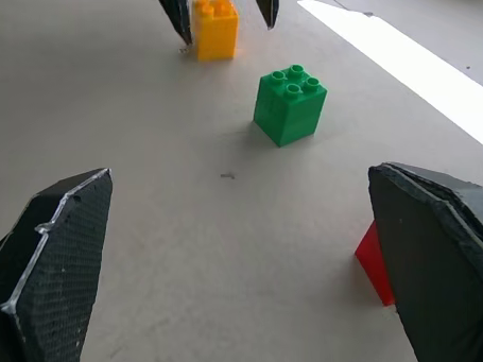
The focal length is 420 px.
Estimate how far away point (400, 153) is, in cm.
26.5
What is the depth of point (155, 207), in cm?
22.5
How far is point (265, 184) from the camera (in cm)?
24.0
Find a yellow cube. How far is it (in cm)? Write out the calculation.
Position in the image: (216, 16)
Edges: (194, 29), (237, 26)
Apparent size = √((237 - 194)² + (29 - 26)²) = 43 px
Actual size ≈ 3.3 cm
Distance = focal length · actual size / apparent size = 420 · 3.3 / 43 = 32.2 cm
